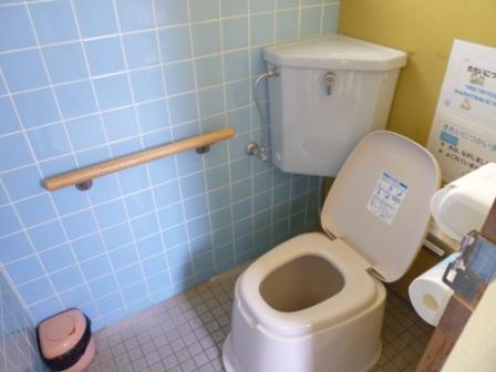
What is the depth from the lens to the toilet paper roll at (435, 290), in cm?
65.1
